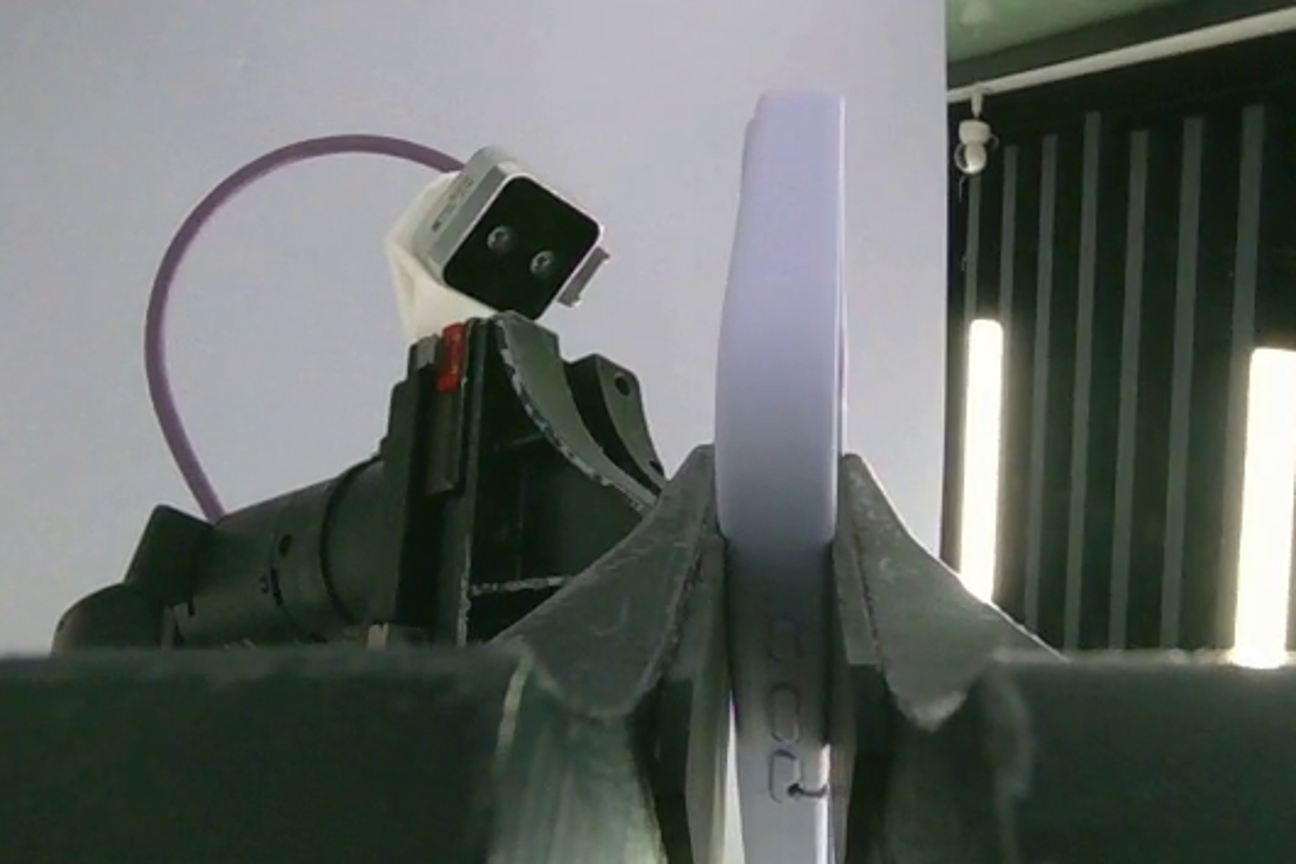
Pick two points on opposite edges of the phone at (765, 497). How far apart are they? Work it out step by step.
Actual span ≈ 1.2 cm
Edge pixels: (715, 497), (835, 498)
Apparent span = √((835 − 715)² + (498 − 497)²) = 120 px
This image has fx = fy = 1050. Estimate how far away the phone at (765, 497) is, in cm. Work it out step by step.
Depth = focal length × actual span / apparent span = 1050 × 1.2 / 120 = 10.5 cm
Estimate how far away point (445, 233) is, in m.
0.32
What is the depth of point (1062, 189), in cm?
263.7
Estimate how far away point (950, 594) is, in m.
0.09
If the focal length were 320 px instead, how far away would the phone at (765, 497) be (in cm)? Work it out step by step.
Depth = focal length × actual span / apparent span = 320 × 1.2 / 120 = 3.2 cm
